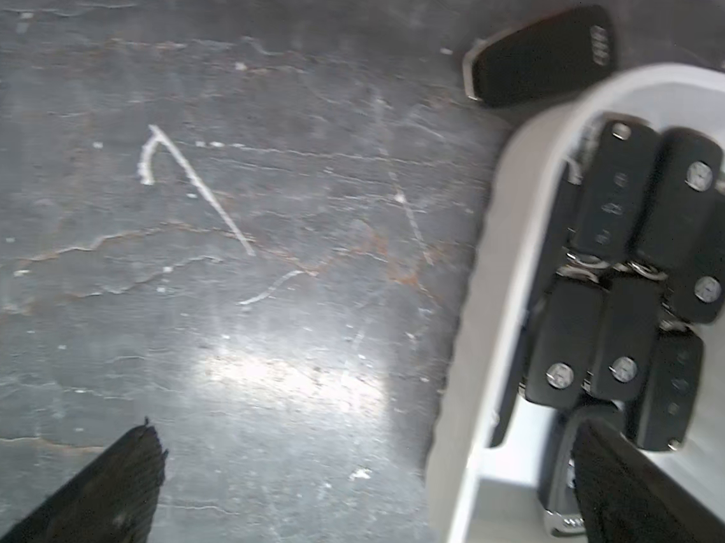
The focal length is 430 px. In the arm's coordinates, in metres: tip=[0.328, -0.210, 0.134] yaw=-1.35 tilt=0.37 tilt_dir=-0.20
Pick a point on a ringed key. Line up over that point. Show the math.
Ringed key: at (541, 58)
Spot straight below the gripper: (328, 288)
Gap right in the image ≈ 0.093 m
Gap up in the image ≈ 0.101 m
Image right, in the arm's axes = (cos(yaw), sin(yaw)) = (cos(-1.35), sin(-1.35)) = (0.219, -0.976)
Image up, in the arm's axes = (-sin(yaw), cos(yaw)) = (0.976, 0.219)
Move = gap right × image right + gap up × image up = 0.093 × (0.219, -0.976) + 0.101 × (0.976, 0.219) = (0.119, -0.069) m
Goal = tip + move = (0.328, -0.210) + (0.119, -0.069) = (0.447, -0.279) m
Distance to move = √(0.119² + (-0.069)²) = 0.138 m
Lined up already (within 0.02 m)? 0.138 ≥ 0.02, so no
